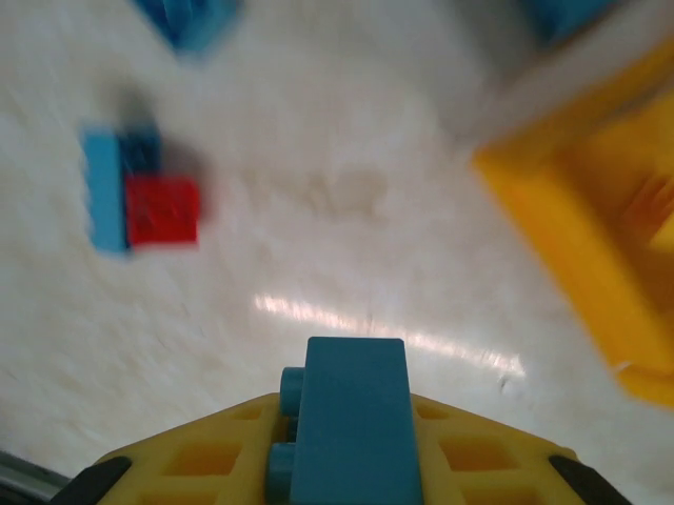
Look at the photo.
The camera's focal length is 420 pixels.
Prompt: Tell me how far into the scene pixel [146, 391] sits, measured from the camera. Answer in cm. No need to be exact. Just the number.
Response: 28

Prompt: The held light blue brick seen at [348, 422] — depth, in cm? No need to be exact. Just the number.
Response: 7

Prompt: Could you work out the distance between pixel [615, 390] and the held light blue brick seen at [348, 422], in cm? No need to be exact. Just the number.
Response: 19

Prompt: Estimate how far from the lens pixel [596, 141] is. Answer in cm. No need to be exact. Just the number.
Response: 16

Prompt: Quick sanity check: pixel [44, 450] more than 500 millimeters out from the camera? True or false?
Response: False.

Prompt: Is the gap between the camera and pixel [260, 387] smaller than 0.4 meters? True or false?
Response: True.

